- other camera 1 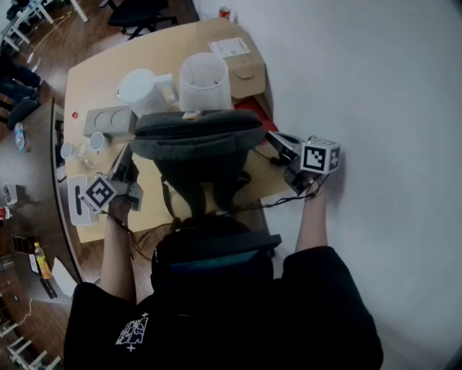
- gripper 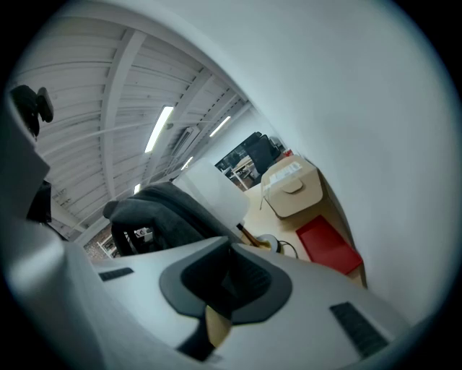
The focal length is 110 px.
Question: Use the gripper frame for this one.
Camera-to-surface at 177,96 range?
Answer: 2.04 m

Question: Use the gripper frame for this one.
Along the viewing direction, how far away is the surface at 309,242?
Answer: 0.26 m

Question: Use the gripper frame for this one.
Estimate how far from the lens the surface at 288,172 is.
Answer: 0.44 m

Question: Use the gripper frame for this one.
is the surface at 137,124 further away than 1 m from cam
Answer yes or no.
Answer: Yes

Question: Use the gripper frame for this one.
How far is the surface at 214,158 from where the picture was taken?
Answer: 4.99 m

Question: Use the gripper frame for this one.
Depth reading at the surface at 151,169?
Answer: 3.52 m

